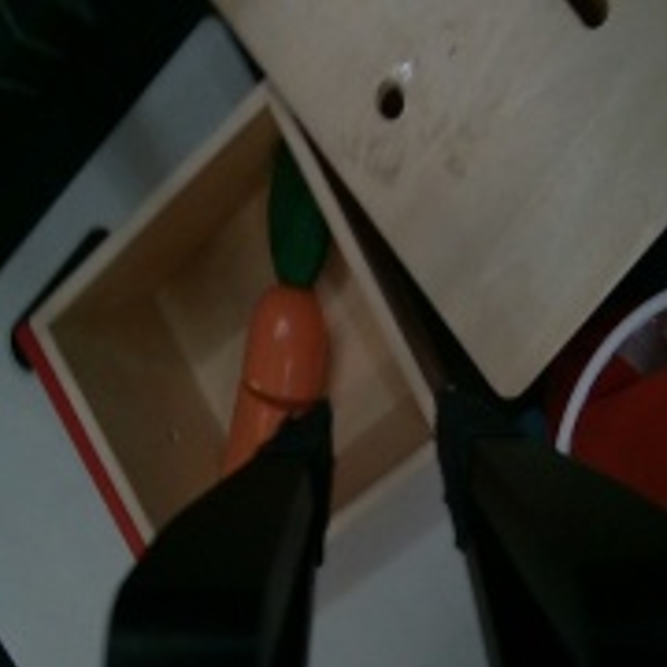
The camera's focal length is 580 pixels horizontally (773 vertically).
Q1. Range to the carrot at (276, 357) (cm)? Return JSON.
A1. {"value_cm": 25.0}

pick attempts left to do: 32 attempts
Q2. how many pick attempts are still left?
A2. there are 32 attempts left.

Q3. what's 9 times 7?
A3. it's 63

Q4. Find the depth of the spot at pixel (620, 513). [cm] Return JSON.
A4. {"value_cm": 8.3}

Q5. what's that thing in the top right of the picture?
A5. it's a flat piece of light wood with a rounded corner and holes in it.

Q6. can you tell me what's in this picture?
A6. a dim view past two dark gripper fingers of an open wooden box with a toy carrot in it, next to a flat wooden board with holes and something red on the right.

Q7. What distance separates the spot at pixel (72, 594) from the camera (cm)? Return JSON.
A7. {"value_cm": 32.4}

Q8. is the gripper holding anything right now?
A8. doesn't look like it, the jaws are open

